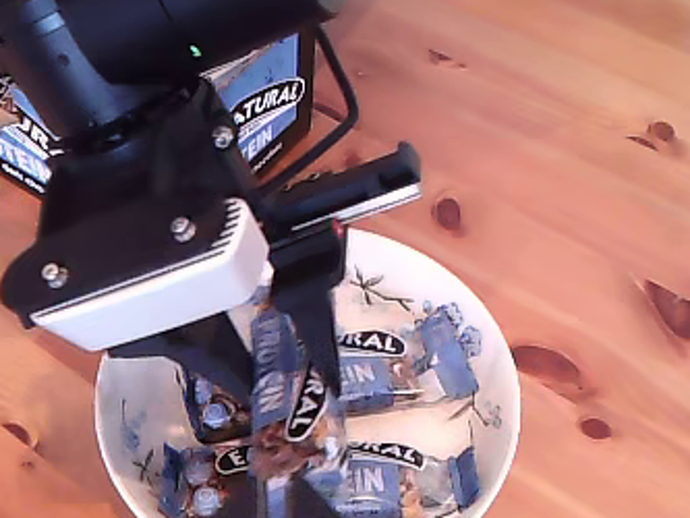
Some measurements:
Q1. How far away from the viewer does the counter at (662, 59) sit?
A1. It's roughly 25.5 in from the lens.

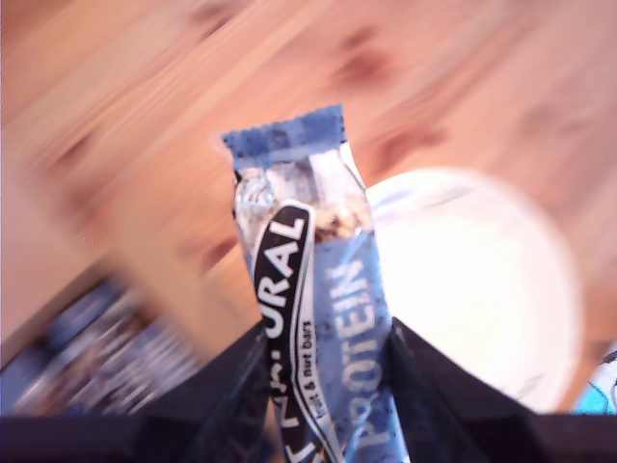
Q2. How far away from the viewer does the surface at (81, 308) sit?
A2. It's roughly 9.5 in from the lens.

